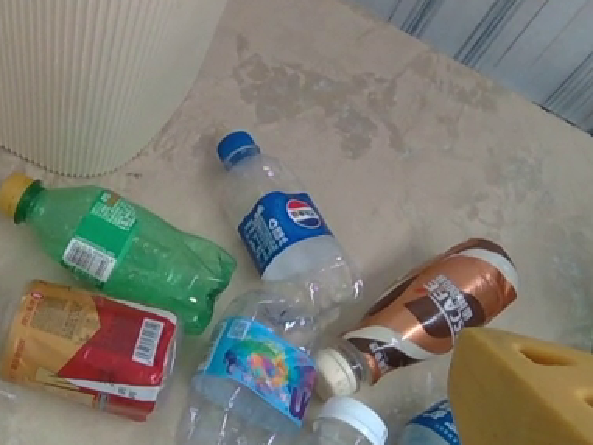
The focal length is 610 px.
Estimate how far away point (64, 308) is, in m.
0.34
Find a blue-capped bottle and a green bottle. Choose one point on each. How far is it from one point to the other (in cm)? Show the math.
Blue-capped bottle: at (291, 243), depth: about 40.8 cm
Green bottle: at (117, 246), depth: about 37.1 cm
Offset in the image plane: about 11.2 cm
Depth offset = 40.8 - 37.1 = 3.7 cm
Distance = sqrt(offset in the image plane^2 + depth offset^2) = sqrt(11.2^2 + 3.7^2) = 11.8 cm
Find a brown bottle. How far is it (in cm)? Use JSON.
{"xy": [459, 290], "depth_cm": 40.8}
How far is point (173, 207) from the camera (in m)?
0.47
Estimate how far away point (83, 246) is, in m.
0.37
